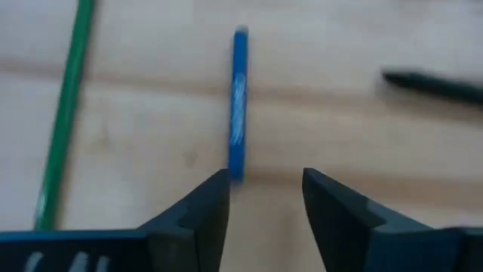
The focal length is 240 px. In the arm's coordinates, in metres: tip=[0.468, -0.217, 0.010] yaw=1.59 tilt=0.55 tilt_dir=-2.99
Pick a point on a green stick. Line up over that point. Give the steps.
Green stick: pixel (64, 113)
Where the gripper would land: (269, 178)
Gap right in the picture ≈ -0.109 m
Gap up in the picture ≈ 0.033 m
Picture right, in the arm's axes = (cos(yaw), sin(yaw)) = (cos(1.59), sin(1.59)) = (-0.019, 1.000)
Picture up, in the arm's axes = (-sin(yaw), cos(yaw)) = (-1.000, -0.019)
Move = gap right × picture right + gap up × picture up = -0.109 × (-0.019, 1.000) + 0.033 × (-1.000, -0.019) = (-0.031, -0.110) m
Goal = tip + move = (0.468, -0.217) + (-0.031, -0.110) = (0.437, -0.327) m
Distance to move = √((-0.031)² + (-0.110)²) = 0.114 m
Lined up before moving (within 0.02 m)? 0.114 ≥ 0.02, so no
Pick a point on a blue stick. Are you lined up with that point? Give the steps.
Blue stick: pixel (238, 106)
Where the gripper would land: (269, 178)
Gap right in the picture ≈ -0.016 m
Gap up in the picture ≈ 0.036 m
Picture right, in the arm's axes = (cos(yaw), sin(yaw)) = (cos(1.59), sin(1.59)) = (-0.019, 1.000)
Picture up, in the arm's axes = (-sin(yaw), cos(yaw)) = (-1.000, -0.019)
Move = gap right × picture right + gap up × picture up = -0.016 × (-0.019, 1.000) + 0.036 × (-1.000, -0.019) = (-0.036, -0.017) m
Goal = tip + move = (0.468, -0.217) + (-0.036, -0.017) = (0.432, -0.234) m
Distance to move = √((-0.036)² + (-0.017)²) = 0.040 m
Lined up (within 0.02 m)? 0.040 ≥ 0.02, so no
